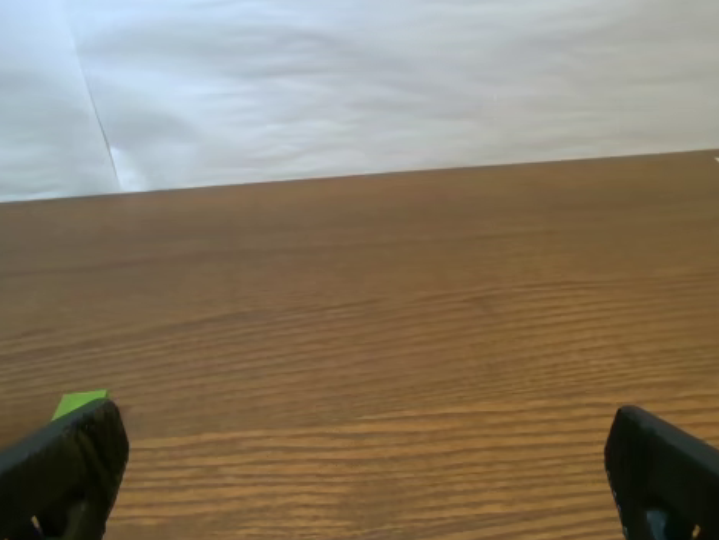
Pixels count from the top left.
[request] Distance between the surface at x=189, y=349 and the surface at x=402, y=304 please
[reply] In the real scene, the surface at x=189, y=349 and the surface at x=402, y=304 are separated by 169 mm, point to point.
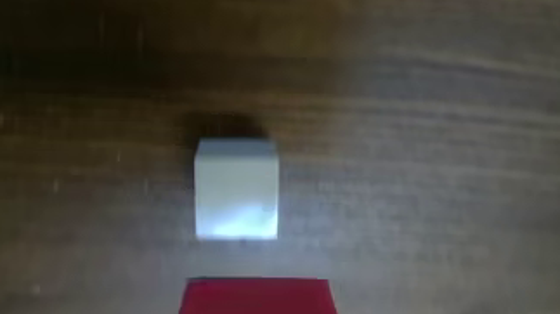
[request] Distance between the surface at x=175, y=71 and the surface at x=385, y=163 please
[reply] In the real scene, the surface at x=175, y=71 and the surface at x=385, y=163 are separated by 80 mm, point to point.
